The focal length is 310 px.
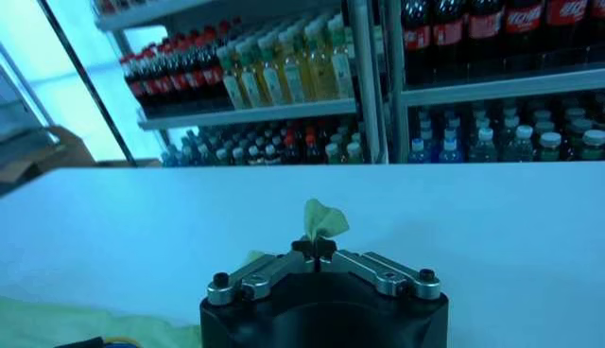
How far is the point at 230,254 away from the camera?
446 millimetres

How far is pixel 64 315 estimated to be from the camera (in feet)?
1.207

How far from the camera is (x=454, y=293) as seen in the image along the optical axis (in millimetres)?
324
